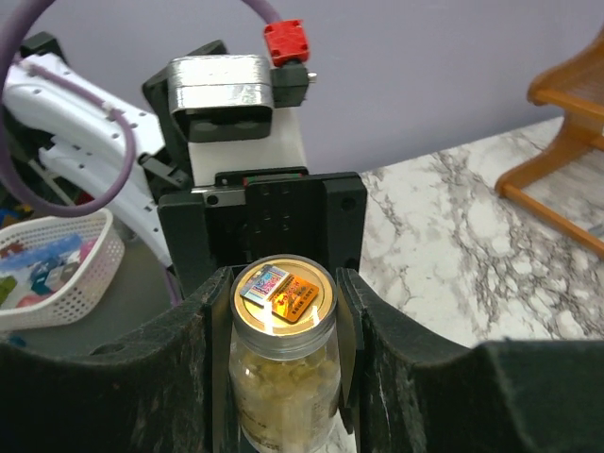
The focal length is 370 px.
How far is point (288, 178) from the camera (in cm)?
19.0
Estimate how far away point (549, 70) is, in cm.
46.0
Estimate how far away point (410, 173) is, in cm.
67.3
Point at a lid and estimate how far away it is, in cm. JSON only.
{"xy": [274, 337], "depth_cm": 12.4}
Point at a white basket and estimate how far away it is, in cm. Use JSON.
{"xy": [72, 302], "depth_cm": 61.8}
